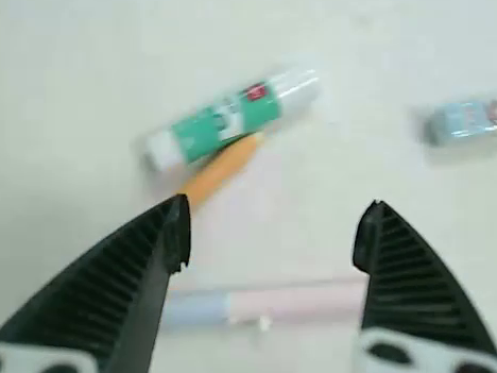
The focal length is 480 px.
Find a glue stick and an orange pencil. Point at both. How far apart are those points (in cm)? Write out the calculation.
Glue stick: pixel (229, 121), depth ≈ 22.7 cm
Orange pencil: pixel (219, 170), depth ≈ 22.9 cm
Difference in the image plane ≈ 2.4 cm
Depth difference = 22.9 - 22.7 = 0.2 cm
Total distance = sqrt(difference in the image plane^2 + depth difference^2) = sqrt(2.4^2 + 0.2^2) = 2.4 cm
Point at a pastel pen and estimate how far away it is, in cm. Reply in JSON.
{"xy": [267, 304], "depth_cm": 21.5}
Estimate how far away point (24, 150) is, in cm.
24.3
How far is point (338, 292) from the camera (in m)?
0.215
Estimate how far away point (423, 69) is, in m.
0.249
